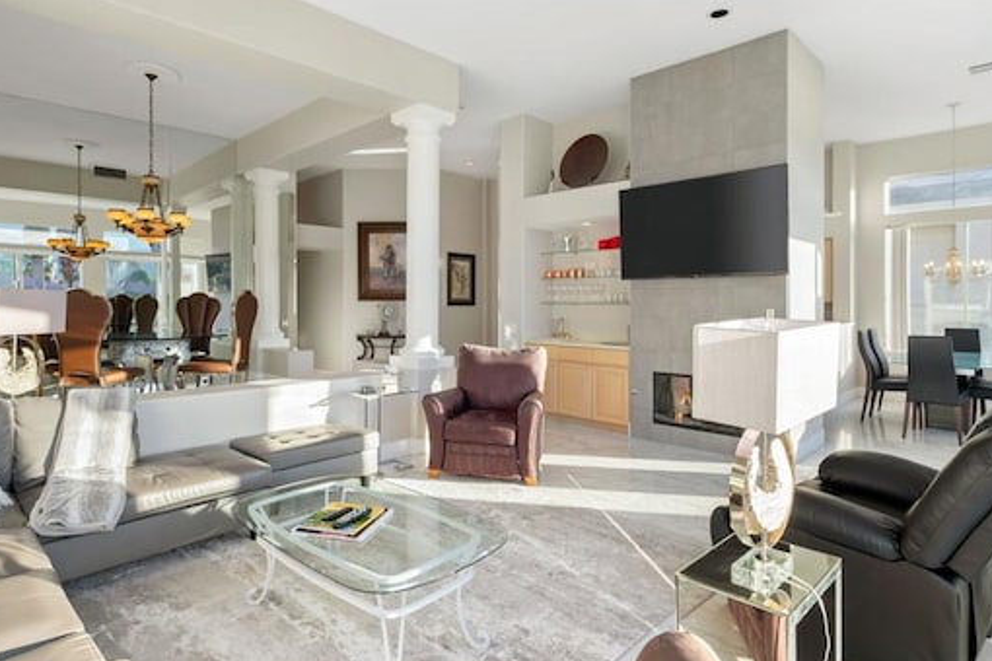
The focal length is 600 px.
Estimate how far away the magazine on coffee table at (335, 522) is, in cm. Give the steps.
Endpoints: (292, 530), (389, 508)
Actual span ≈ 40.6 cm
Span in the image = sqrt((389 - 292)^2 + (530 - 508)^2) = 99 px
Depth = focal length * actual span / span in the image = 600 * 40.6 / 99 = 246.1 cm
